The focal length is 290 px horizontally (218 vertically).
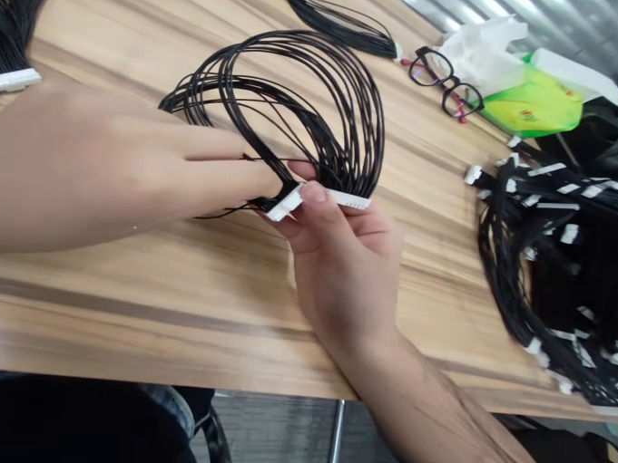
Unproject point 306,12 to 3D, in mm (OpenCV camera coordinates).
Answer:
(4, -294, 262)

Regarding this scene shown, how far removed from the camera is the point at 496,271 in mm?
422

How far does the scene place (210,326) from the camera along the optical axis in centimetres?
19.6

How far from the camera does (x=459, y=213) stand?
0.41 meters

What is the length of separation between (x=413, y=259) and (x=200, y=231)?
22.2 cm

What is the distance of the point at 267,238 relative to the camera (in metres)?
0.23

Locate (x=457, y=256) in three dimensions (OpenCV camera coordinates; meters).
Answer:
(0.149, 0.031, 0.393)

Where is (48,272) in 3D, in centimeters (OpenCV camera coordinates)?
(-14.0, 3.4, 12.8)

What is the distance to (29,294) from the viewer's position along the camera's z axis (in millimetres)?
124

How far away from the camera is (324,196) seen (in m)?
0.16

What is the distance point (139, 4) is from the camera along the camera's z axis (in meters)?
0.16

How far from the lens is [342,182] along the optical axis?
0.544ft

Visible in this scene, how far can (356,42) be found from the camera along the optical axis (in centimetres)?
30.6

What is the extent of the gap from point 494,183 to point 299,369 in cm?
36.0

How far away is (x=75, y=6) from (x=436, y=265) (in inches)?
17.04

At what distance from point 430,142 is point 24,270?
0.43 metres
